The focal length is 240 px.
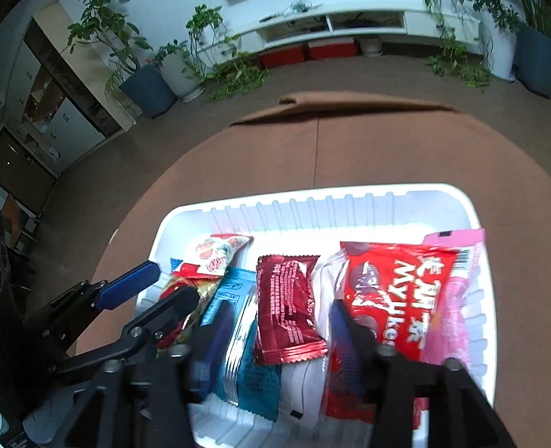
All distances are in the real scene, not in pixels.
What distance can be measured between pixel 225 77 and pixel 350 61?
3.557ft

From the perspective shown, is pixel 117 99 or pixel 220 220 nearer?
pixel 220 220

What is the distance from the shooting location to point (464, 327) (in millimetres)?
99

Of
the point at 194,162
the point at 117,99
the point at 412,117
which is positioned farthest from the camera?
the point at 117,99

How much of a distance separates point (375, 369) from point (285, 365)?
0.086 meters

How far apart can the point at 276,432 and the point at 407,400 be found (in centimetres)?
13.5

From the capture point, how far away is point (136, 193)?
150.7 cm

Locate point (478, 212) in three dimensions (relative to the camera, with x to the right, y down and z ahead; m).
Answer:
(0.189, -0.016, 0.162)

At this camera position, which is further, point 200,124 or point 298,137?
point 200,124

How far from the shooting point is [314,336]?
13.4 cm

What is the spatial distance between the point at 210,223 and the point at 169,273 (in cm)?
6.7

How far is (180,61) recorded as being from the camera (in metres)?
1.700

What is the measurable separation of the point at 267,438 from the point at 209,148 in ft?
1.240

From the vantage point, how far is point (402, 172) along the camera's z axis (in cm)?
21.3

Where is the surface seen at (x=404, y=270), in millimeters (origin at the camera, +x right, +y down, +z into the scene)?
(78, 27, 127)

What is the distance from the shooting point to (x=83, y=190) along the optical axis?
2.233 m

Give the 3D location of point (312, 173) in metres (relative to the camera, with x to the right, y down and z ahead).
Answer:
(0.040, -0.055, 0.252)

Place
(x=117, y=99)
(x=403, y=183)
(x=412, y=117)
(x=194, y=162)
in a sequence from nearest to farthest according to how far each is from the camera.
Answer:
(x=403, y=183) → (x=412, y=117) → (x=194, y=162) → (x=117, y=99)

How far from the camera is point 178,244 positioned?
0.768ft

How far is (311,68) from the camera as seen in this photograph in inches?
61.31

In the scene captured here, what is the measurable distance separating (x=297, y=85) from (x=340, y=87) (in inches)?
12.79

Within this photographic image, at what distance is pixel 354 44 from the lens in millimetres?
1407

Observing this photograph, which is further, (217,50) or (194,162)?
(217,50)
